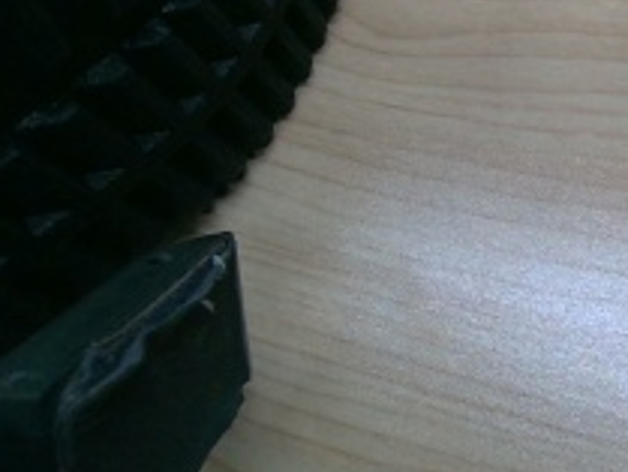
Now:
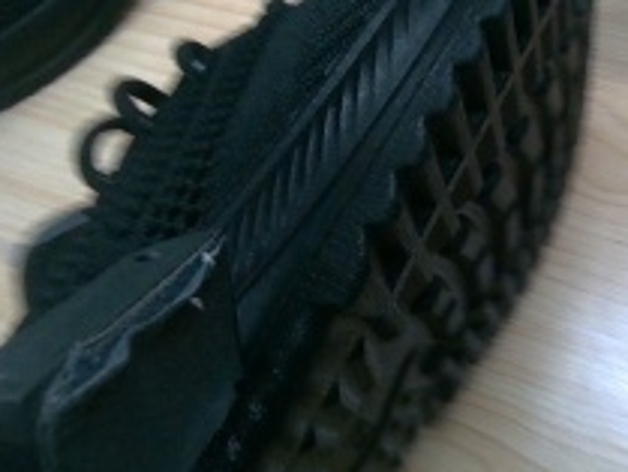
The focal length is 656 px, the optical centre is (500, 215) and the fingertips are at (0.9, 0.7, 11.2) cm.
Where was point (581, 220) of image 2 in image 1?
[344, 80]
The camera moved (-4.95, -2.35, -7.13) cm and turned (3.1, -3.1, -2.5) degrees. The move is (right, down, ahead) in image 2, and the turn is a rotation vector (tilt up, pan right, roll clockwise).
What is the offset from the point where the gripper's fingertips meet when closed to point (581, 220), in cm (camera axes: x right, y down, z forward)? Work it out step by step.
Same point in image 1: (344, 80)
Lens distortion: small
With the camera's turn undone = (344, 80) rotated by (-3.1, 3.1, 2.5) degrees = (388, 112)
Disparity in x = 388 - 581 = -193 px
Pixels from centre = 388 - 500 = -112 px
Depth = (focal length * move right - pixels from centre * move ahead) / disparity = (656 * (-4.95) - (-112) * (-7.13)) / (-193) = (-3247.2 - 798.56) / (-193) = -4045.76 / (-193) = 21.0 cm
Right of the camera = (x - centre x) * depth / focal length = (581 - 500) * 21.0 / 656 = 2.6 cm
Down from the camera = (y - centre y) * depth / focal length = (220 - 215) * 21.0 / 656 = 0.2 cm
From the fingertips = (right, down, depth) - fingertips = (2.6, 0.2, 21.0) - (0.9, 0.7, 11.2) = (1.7, -0.5, 9.8) cm
Between the fingers? no
